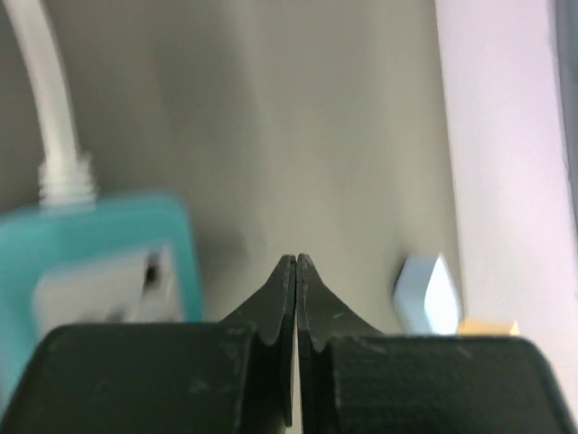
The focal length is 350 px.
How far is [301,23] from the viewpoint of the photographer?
192 millimetres

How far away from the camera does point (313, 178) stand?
0.199 m

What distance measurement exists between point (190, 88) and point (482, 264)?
44.1cm

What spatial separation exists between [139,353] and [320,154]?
0.591ft

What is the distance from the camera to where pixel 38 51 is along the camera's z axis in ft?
0.284

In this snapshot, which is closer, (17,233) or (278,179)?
(17,233)

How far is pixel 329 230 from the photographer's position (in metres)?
0.210

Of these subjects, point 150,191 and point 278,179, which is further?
point 278,179

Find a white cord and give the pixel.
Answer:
(56, 117)

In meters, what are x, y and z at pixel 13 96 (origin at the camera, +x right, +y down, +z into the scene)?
(-0.077, -0.033, 0.096)

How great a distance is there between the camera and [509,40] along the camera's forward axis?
1.228ft

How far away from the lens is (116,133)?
0.117 metres

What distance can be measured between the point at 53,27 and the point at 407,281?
258mm

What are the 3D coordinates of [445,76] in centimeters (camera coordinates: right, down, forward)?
(16.8, -15.6, 38.6)

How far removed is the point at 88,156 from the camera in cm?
11.1

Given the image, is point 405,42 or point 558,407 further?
point 405,42

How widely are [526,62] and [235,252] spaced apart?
0.392 m

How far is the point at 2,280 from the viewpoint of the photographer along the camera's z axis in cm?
7.1
